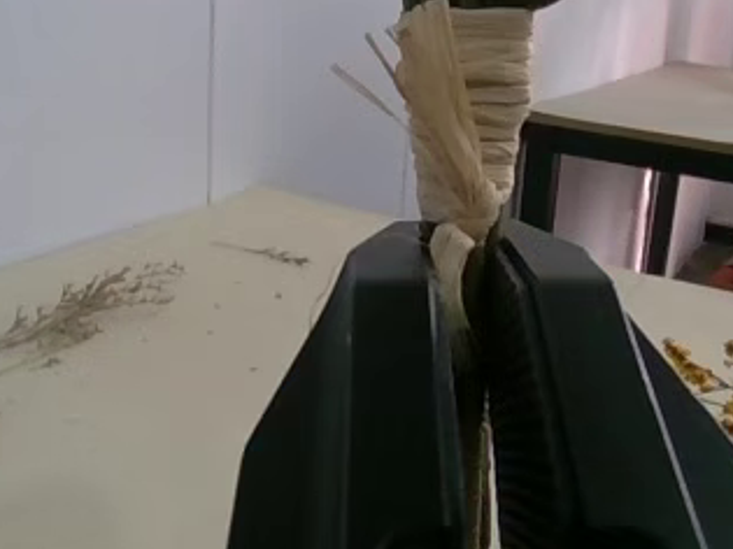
The actual distance between point [187, 243] and point [196, 124] is close to 11.3 cm.
Looking at point [168, 298] and point [459, 43], the one further back is point [168, 298].
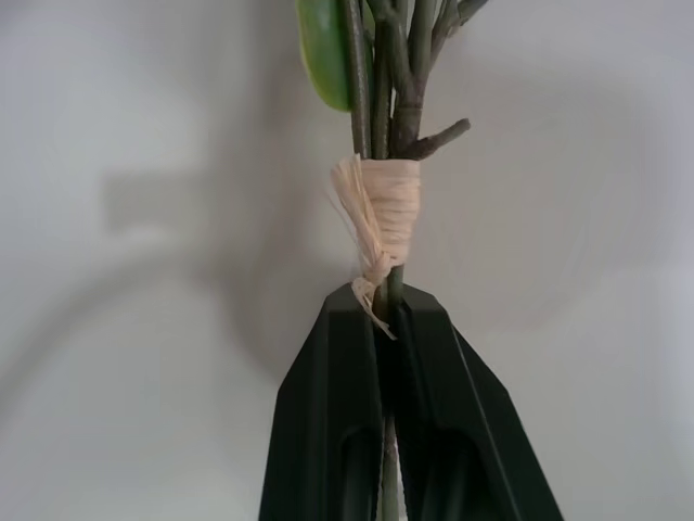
The actual distance between point [505, 423] and point [220, 296] is close to 7.4 cm.
